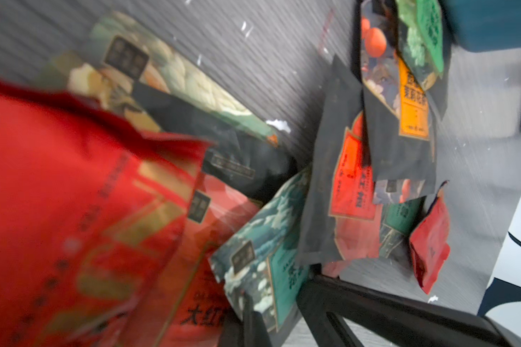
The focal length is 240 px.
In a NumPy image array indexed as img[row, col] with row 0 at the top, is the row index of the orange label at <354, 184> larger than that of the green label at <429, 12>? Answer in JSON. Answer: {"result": "yes"}
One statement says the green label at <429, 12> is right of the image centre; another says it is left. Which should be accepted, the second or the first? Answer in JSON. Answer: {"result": "the first"}
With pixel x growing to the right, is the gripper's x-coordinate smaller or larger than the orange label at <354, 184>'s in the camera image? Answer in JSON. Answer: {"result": "smaller"}
